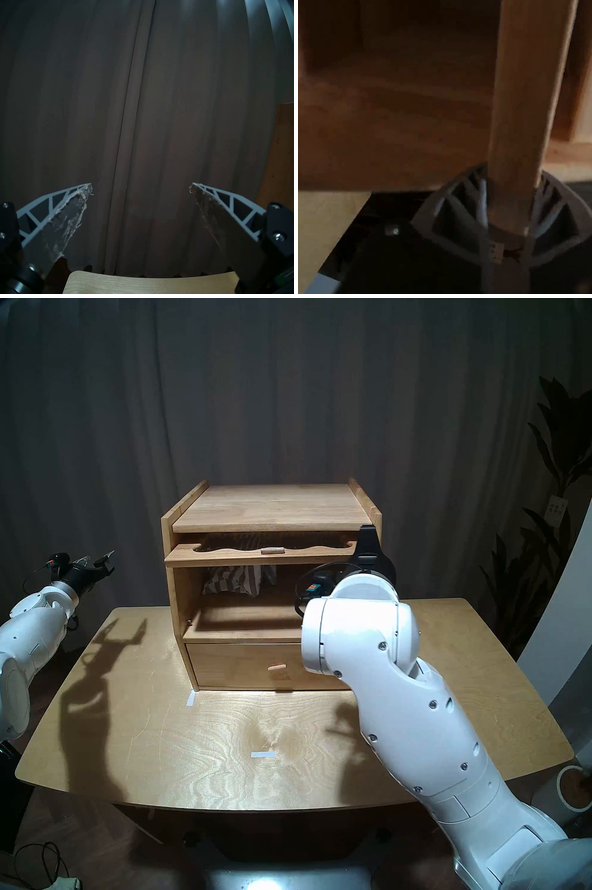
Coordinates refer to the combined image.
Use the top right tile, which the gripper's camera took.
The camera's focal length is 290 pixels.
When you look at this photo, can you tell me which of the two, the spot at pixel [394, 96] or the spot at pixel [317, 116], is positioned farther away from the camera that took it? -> the spot at pixel [394, 96]
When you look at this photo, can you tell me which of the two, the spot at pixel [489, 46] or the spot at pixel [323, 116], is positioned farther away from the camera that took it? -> the spot at pixel [489, 46]
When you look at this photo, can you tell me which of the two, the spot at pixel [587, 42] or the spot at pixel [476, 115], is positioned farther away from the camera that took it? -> the spot at pixel [476, 115]
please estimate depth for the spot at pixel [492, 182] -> 11 cm
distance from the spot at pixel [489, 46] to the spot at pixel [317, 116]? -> 17 cm
